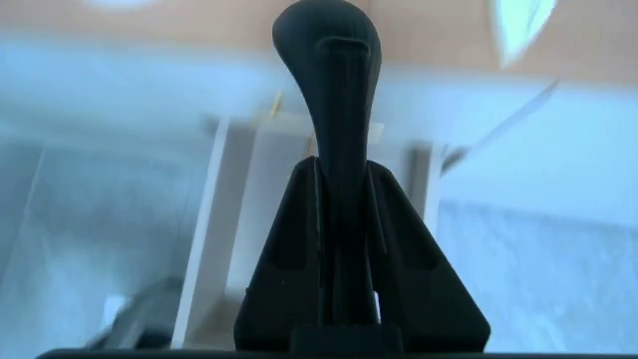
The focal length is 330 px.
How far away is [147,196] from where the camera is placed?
3.466 feet

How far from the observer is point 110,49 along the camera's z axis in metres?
0.261

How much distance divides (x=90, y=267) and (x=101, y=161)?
35.0 centimetres

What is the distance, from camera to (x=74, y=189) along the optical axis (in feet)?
3.558

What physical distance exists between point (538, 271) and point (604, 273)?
6.72 inches

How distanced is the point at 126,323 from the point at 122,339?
0.113 feet

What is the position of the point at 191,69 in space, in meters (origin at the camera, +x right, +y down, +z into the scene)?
(-0.106, -0.095, 0.278)

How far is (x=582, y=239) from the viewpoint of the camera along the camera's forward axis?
2.997ft

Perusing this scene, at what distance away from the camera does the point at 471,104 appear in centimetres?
27.2

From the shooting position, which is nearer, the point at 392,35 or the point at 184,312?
the point at 392,35

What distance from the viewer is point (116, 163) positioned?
1.078 meters

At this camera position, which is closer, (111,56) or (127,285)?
(111,56)

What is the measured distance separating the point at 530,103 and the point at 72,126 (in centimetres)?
64.0

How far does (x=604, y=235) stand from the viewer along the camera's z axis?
0.910m

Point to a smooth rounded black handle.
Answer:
(327, 61)

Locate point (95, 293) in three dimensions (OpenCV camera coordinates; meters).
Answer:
(-0.717, 0.366, 1.054)

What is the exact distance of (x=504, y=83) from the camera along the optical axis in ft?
0.756

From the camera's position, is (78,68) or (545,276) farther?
(545,276)
